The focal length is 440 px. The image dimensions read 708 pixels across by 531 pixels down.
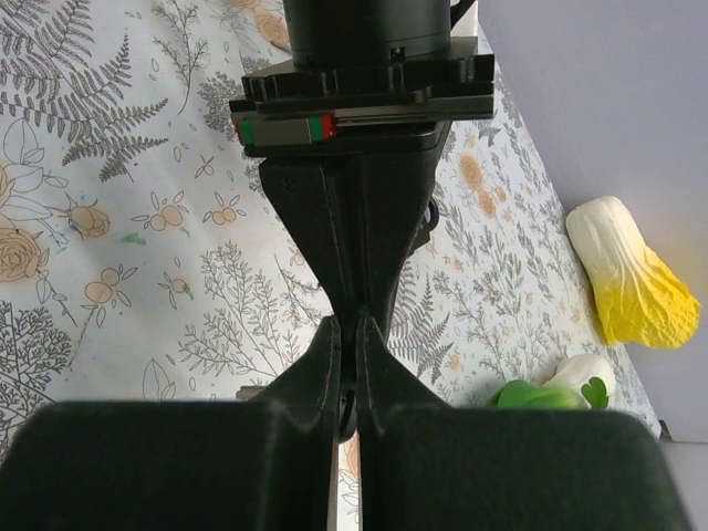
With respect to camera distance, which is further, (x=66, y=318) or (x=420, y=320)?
(x=420, y=320)

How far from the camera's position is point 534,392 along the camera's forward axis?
395mm

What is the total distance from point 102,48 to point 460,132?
0.354m

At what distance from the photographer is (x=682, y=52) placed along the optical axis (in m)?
0.477

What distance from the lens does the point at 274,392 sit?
0.082 metres

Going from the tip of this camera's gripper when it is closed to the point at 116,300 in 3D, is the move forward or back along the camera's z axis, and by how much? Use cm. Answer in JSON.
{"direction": "forward", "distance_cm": 8.3}

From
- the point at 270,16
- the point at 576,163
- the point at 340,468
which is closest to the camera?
the point at 340,468

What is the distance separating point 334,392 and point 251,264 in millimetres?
215

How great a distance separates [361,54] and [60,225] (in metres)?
0.185

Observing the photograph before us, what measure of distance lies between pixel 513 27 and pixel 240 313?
53.2 cm

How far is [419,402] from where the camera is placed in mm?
77

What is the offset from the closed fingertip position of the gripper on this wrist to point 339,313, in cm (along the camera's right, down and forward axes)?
(-0.4, -0.3, 0.8)

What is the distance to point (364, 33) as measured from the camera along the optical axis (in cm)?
12.7

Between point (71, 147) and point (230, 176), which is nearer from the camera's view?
point (71, 147)

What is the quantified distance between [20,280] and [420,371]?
28.0 cm

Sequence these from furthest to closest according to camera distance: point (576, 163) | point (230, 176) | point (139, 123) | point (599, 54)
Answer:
1. point (576, 163)
2. point (599, 54)
3. point (230, 176)
4. point (139, 123)

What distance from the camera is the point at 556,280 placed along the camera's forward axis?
0.556m

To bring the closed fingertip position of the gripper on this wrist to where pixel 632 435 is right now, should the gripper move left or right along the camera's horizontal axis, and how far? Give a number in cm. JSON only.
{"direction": "right", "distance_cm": 2.2}

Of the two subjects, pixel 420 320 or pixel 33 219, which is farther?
pixel 420 320

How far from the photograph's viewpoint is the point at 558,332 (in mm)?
529

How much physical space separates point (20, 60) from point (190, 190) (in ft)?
0.347

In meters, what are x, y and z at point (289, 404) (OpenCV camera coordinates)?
(-0.011, 0.023, 0.076)

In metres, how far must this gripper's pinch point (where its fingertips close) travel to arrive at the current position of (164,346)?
0.143

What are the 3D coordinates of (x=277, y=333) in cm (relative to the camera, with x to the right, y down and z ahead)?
(-5.1, 4.2, 28.9)

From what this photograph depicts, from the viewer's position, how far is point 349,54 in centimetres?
13.1

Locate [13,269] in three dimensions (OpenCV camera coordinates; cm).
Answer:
(-16.4, 0.0, 20.7)

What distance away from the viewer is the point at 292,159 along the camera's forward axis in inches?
5.35
